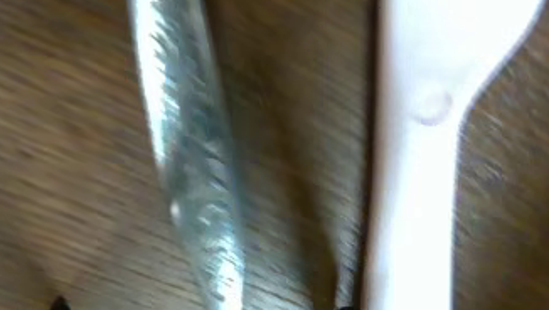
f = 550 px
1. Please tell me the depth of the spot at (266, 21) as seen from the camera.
approximately 7.6 cm
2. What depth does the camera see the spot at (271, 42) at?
approximately 7.7 cm
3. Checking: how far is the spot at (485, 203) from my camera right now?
approximately 9.7 cm
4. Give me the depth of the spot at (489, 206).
approximately 9.7 cm
